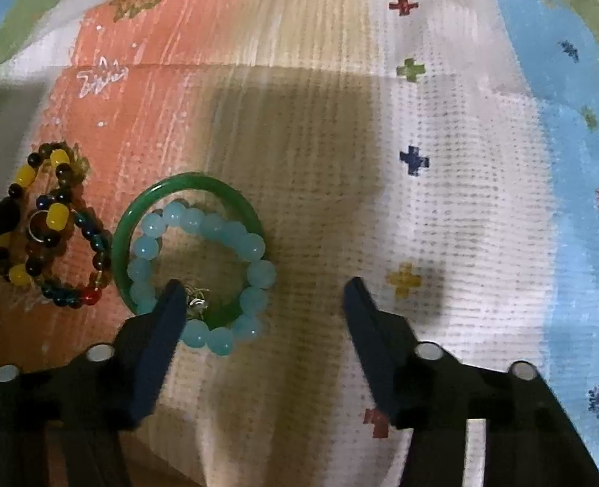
the point at 452,297 camera depth ... 14 cm.
greater camera distance (the point at 176,412, the point at 390,104) ... The point at 390,104.
camera distance difference the point at 289,19 vs the point at 259,485 ... 6 cm.
